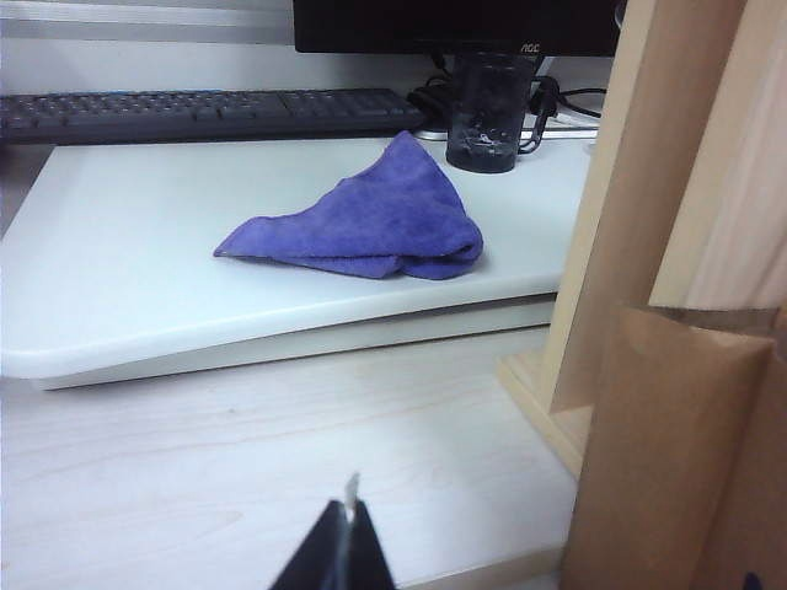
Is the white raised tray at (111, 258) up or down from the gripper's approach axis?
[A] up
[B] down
B
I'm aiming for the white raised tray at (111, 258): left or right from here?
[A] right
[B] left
B
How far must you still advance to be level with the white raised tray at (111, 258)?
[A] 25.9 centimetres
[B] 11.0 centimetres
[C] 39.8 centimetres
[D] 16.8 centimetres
A
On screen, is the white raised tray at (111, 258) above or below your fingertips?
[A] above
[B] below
A
